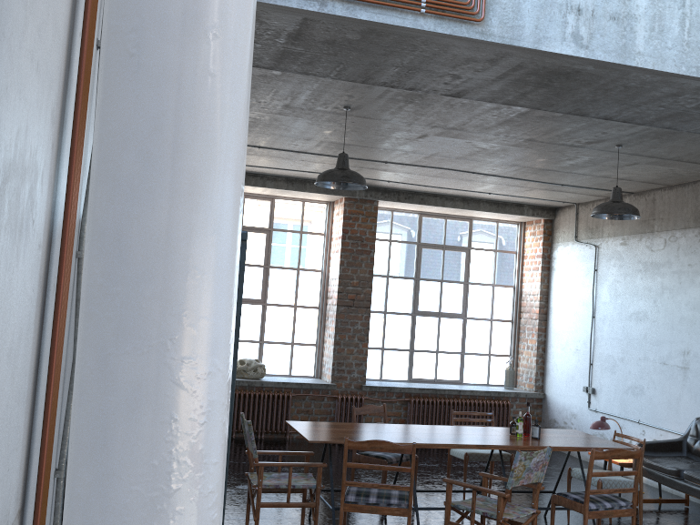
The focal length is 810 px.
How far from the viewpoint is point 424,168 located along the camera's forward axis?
10586mm

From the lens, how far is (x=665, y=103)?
496 cm

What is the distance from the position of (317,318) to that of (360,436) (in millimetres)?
6700

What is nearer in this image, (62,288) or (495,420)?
(62,288)

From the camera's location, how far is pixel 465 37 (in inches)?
160

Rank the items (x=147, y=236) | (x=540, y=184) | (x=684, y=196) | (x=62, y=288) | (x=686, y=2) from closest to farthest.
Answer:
(x=147, y=236) → (x=62, y=288) → (x=686, y=2) → (x=684, y=196) → (x=540, y=184)

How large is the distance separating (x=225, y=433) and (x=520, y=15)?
376 cm

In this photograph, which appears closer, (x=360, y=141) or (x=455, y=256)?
(x=360, y=141)

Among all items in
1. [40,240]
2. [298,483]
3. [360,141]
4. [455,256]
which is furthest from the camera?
[455,256]

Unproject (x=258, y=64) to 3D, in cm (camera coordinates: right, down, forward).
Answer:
(-55, -118, 479)

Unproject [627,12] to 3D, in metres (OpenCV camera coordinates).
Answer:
(1.50, -1.35, 4.29)

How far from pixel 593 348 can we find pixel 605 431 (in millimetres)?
1214

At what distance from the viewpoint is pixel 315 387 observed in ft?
40.0

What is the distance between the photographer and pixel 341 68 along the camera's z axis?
15.6ft

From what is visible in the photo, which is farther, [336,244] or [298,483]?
[336,244]

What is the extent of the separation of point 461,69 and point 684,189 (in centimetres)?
666

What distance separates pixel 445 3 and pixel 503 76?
827 mm

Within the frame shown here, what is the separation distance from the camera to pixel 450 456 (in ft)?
29.7

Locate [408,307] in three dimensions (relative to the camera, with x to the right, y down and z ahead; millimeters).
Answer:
(979, 763, 13545)

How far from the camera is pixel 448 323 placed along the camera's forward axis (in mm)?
13719

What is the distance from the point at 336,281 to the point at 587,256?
388 cm

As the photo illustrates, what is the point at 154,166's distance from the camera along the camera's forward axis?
739 mm

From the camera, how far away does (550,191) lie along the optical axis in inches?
461
